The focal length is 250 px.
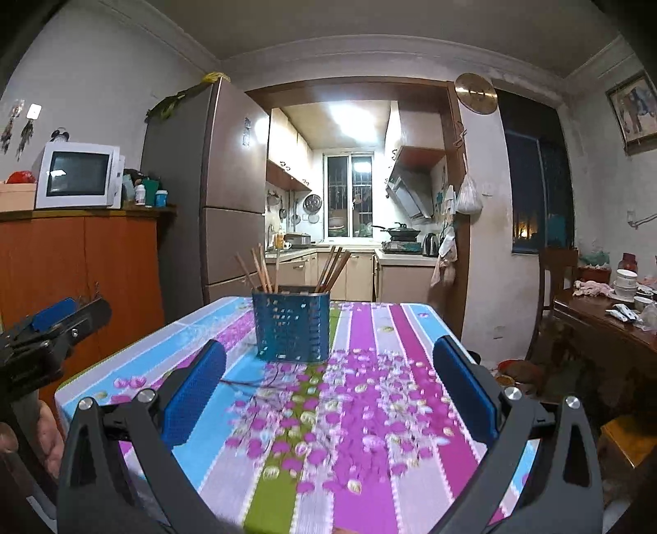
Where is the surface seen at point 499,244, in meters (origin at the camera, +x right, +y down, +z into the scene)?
(1.144, -0.187, 1.421)

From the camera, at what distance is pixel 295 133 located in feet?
9.081

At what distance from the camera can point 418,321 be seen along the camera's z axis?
68.6 cm

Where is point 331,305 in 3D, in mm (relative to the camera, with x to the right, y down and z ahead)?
(7, 113, 853)

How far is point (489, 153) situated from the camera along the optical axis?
1341 millimetres

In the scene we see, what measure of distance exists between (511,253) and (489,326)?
0.539 metres

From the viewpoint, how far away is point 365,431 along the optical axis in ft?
0.915

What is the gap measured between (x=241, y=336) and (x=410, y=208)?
254.8 centimetres

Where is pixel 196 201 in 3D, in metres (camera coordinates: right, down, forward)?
(-0.610, -0.321, 1.005)

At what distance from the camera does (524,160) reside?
4.455ft

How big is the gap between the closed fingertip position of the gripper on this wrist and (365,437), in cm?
22.5

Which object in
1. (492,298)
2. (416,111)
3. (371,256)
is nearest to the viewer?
(492,298)

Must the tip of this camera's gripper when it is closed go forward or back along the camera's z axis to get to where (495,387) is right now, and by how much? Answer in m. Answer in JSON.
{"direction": "back", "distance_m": 0.062}

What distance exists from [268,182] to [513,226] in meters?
2.721

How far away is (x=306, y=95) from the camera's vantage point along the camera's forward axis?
5.213 feet

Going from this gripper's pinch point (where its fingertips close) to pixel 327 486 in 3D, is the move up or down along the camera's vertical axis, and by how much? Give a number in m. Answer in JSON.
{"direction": "down", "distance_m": 0.185}

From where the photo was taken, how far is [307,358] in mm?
460

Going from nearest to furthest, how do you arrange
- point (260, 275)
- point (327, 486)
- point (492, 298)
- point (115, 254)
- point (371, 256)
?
point (327, 486)
point (260, 275)
point (115, 254)
point (492, 298)
point (371, 256)

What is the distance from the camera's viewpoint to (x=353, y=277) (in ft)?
11.073

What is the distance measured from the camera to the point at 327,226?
12.801 ft

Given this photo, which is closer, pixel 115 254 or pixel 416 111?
pixel 115 254

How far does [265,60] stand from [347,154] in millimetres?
2339

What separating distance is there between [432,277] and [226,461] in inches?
71.59

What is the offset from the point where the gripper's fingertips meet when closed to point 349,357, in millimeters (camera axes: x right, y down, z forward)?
(39, 136, 358)

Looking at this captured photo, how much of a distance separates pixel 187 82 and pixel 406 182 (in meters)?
2.177

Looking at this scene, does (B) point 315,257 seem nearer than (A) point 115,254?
No

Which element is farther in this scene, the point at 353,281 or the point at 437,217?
the point at 353,281
